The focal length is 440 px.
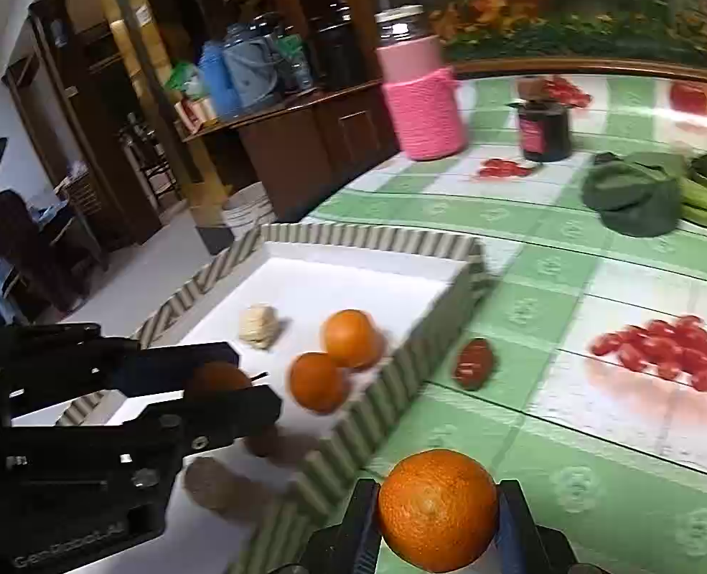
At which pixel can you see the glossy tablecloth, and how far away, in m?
[675, 123], 0.396 m

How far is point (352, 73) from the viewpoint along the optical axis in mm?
1391

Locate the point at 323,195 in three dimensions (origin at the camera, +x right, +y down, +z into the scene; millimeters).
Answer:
(-36, -103, 489)

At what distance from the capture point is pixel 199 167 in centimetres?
215.0

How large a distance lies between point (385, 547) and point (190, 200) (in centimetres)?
251.1

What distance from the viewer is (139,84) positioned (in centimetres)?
196.9

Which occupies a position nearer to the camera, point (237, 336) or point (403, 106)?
point (237, 336)

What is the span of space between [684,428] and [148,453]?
213 millimetres

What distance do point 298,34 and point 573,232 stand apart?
1.541 m

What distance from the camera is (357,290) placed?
31.6cm

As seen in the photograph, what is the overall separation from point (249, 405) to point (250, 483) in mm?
83

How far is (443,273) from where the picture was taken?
0.284 m

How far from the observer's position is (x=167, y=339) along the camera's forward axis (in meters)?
0.340

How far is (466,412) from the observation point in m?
0.204

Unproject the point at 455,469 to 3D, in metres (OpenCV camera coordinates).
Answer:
(0.025, 0.045, 0.100)

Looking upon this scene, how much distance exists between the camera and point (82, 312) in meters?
2.895

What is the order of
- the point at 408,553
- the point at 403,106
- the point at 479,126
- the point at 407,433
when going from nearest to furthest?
1. the point at 408,553
2. the point at 407,433
3. the point at 403,106
4. the point at 479,126

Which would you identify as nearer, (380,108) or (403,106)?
(403,106)
